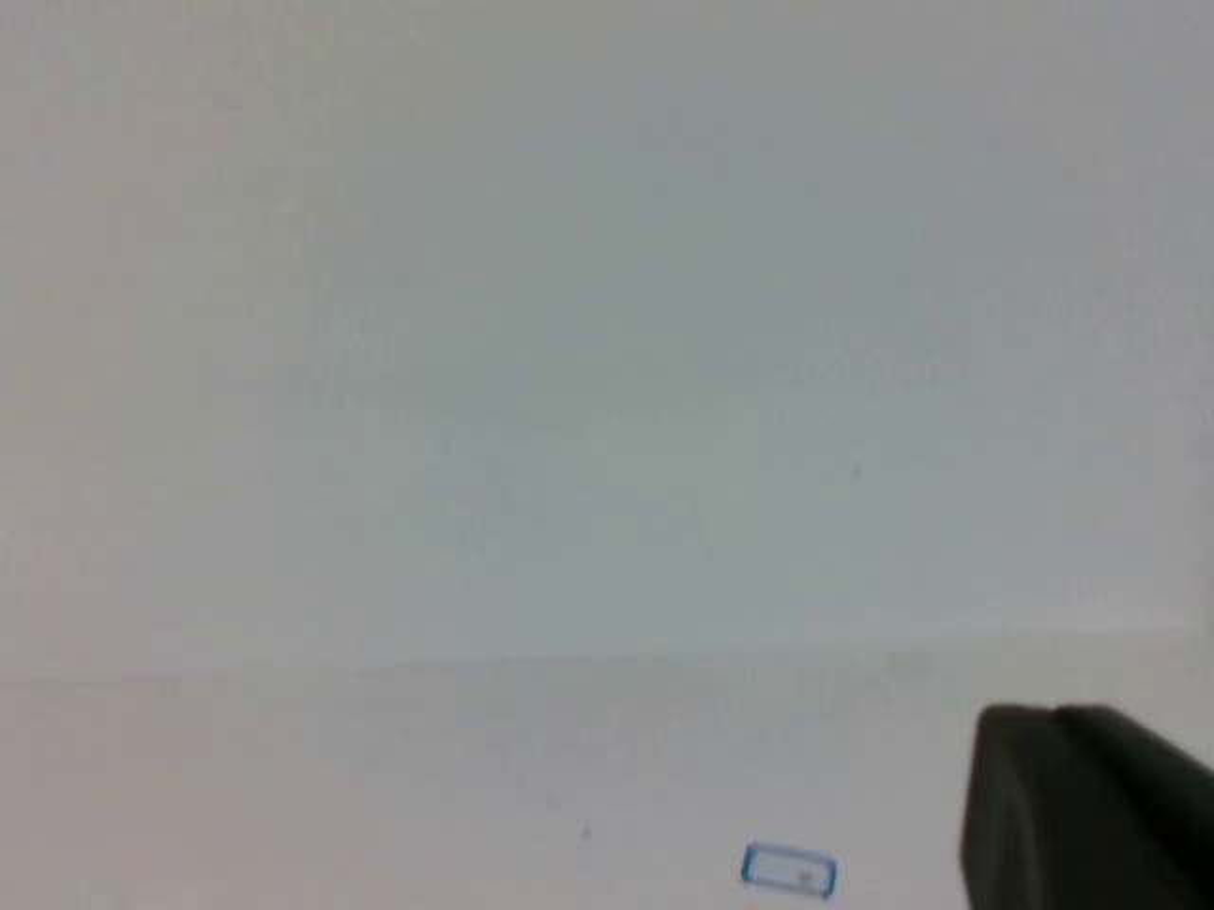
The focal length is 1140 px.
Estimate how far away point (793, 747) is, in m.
0.547
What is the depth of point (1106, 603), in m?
0.641
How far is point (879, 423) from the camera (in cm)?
59.0
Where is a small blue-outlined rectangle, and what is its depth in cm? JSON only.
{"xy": [790, 869], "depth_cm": 47.6}
